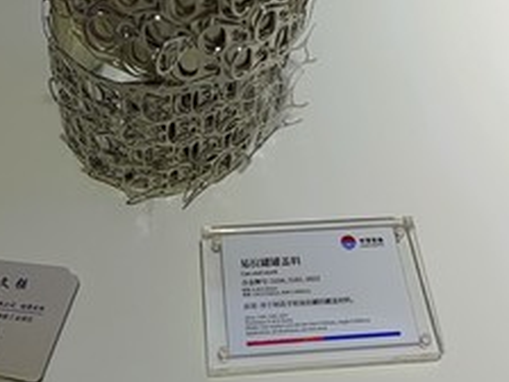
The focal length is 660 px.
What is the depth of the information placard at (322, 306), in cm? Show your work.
Edges: (202, 305), (428, 289)
Real size ≈ 11.5 cm
Size in pixels = sqrt((428 - 202)^2 + (305 - 289)^2) = 227 px
Depth = focal length * real size / size in pixels = 660 * 11.5 / 227 = 33.4 cm
